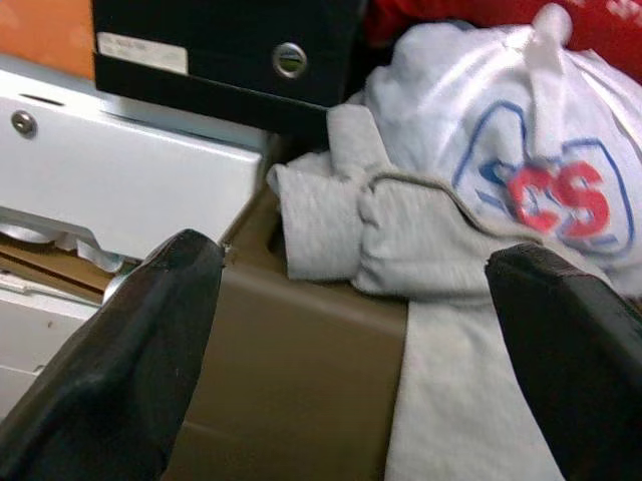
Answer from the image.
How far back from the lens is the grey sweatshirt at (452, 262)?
about 0.24m
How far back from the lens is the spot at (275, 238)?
about 0.29m
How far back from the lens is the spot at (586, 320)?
about 0.07m
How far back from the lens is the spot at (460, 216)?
about 0.25m
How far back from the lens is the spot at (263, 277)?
about 0.25m
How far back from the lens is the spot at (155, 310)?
about 0.06m
